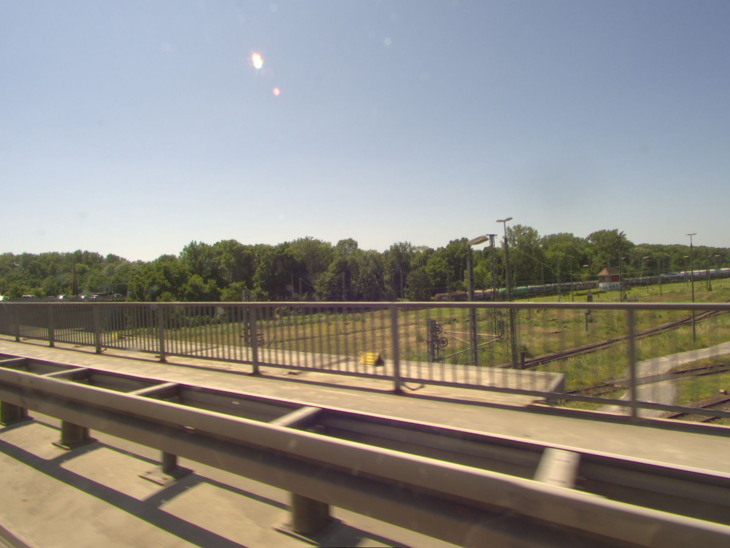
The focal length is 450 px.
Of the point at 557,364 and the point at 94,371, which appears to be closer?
the point at 94,371

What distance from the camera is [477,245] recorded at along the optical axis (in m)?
14.9

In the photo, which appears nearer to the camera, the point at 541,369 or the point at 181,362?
the point at 181,362

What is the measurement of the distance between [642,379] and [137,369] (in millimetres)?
43285

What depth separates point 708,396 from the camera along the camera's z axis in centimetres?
3283

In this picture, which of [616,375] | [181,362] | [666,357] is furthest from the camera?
[666,357]

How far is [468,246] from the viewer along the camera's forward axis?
15252 mm

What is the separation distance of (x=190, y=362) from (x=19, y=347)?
6.08 metres

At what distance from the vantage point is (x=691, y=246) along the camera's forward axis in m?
53.0

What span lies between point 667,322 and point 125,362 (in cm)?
8998

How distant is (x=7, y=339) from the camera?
42.3 ft

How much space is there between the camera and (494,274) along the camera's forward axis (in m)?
58.6

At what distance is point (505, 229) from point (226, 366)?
2347 cm

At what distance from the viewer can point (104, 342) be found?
29.3ft

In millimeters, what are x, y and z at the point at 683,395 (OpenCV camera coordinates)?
(23582, 8627, 33376)

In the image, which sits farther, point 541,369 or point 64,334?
point 541,369

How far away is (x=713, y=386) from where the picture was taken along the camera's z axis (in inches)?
1396

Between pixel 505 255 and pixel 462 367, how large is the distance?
2188cm

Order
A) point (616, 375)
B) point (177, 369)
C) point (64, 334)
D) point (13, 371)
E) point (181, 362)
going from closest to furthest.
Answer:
1. point (13, 371)
2. point (177, 369)
3. point (181, 362)
4. point (64, 334)
5. point (616, 375)

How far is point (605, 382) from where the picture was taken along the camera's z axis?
1518 inches

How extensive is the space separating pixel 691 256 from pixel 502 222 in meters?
39.0

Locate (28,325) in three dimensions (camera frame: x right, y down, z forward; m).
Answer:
(-8.64, 1.27, 11.36)

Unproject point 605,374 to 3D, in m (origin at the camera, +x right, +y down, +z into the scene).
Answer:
(22.01, 8.80, 41.13)
